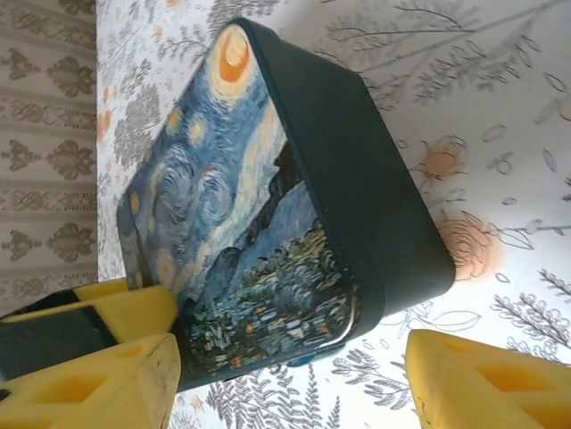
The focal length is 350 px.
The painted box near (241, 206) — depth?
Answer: around 13.3cm
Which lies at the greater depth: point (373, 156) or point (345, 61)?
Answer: point (345, 61)
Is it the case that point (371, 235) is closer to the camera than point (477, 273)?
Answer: yes
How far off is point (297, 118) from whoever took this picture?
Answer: around 11.9cm
